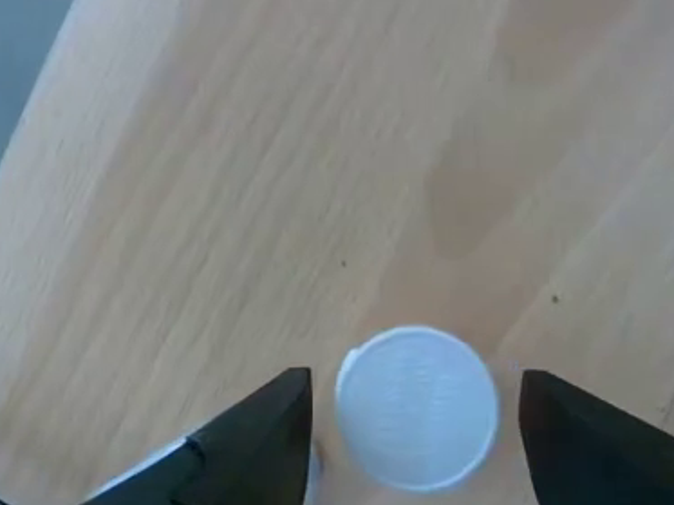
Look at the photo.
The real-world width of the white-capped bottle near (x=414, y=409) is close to 1.0 in.
